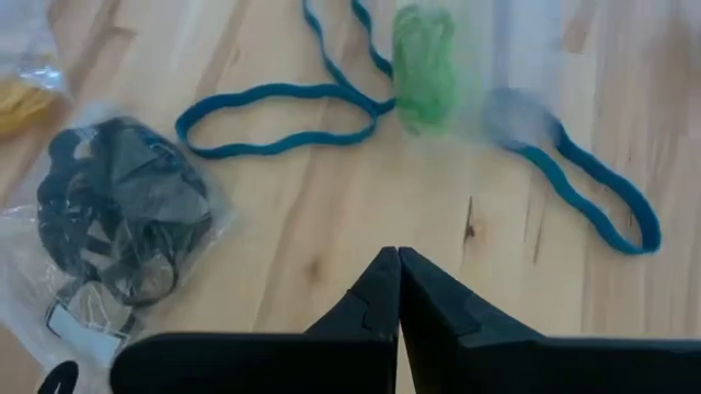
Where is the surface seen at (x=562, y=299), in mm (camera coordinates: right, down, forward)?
(148, 71, 250)

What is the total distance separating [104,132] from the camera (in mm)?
236

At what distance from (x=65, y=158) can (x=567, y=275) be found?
1.167 ft

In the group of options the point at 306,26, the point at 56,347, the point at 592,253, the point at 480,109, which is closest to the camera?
the point at 56,347

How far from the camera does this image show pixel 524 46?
1.001 ft

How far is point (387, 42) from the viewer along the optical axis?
30.6 centimetres

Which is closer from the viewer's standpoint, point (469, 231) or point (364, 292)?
point (364, 292)

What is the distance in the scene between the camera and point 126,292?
0.23 metres

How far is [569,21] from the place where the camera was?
31.2 cm

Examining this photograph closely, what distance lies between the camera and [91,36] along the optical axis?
309 millimetres

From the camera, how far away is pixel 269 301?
250 mm

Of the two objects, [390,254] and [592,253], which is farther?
[592,253]

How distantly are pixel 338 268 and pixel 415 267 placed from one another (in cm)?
17.6

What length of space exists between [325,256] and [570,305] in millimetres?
177

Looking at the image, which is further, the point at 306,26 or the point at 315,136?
the point at 306,26

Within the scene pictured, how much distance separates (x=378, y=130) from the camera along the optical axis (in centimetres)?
28.4

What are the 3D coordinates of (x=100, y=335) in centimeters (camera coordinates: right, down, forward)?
(-16.1, 8.6, 22.3)

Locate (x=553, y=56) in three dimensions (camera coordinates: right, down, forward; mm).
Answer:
(172, -124, 302)

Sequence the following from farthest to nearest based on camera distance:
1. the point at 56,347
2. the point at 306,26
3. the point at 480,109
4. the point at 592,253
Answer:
the point at 306,26
the point at 480,109
the point at 592,253
the point at 56,347

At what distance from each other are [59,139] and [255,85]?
142 mm

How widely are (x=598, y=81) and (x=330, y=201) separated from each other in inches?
9.75

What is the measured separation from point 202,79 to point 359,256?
199 mm

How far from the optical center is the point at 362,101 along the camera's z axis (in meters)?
0.29
